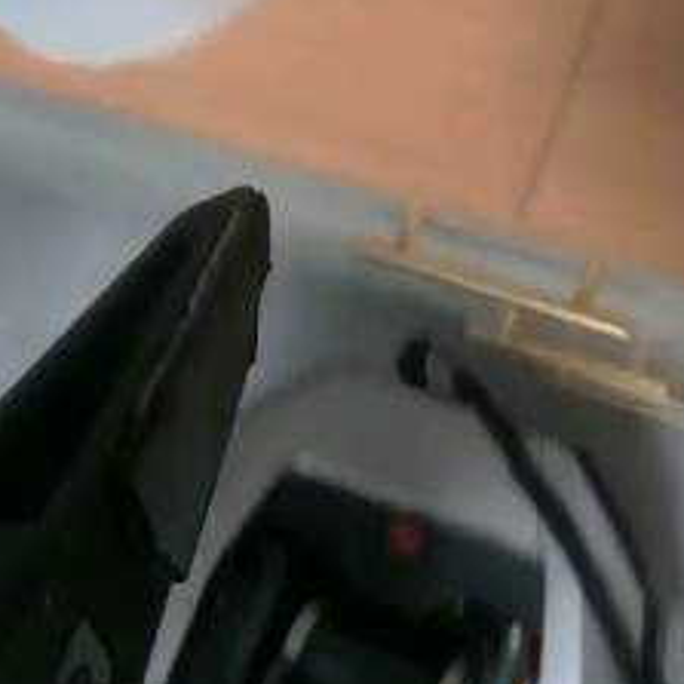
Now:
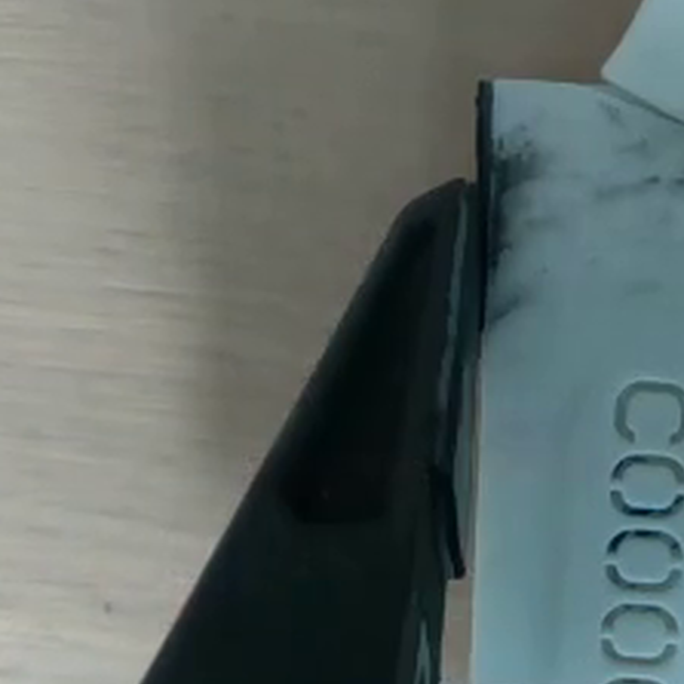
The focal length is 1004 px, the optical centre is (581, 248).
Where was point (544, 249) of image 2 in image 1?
out of view
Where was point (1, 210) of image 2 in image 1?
out of view
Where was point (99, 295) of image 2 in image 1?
out of view
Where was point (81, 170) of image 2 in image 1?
out of view
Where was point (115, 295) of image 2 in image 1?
out of view
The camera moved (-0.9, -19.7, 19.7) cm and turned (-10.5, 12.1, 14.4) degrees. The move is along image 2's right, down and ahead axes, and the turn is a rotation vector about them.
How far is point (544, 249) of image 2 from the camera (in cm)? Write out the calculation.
Match in image 1: out of view, so can't triangulate
Depth ≈ 12.4 cm
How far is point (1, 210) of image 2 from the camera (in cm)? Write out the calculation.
Match in image 1: out of view, so can't triangulate
Depth ≈ 14.0 cm
